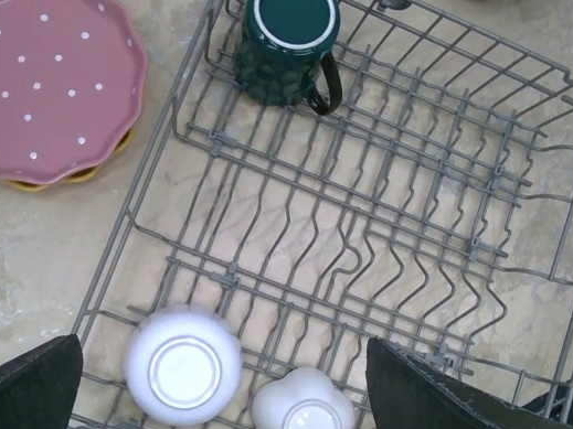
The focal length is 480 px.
Would the test x < width / 2 evaluate to true for the yellow plate at <31, 182>?

yes

If air were blown at the yellow plate at <31, 182> from the outside inward toward the photo's middle, which way would the yellow plate at <31, 182> be pushed, right or left?

right

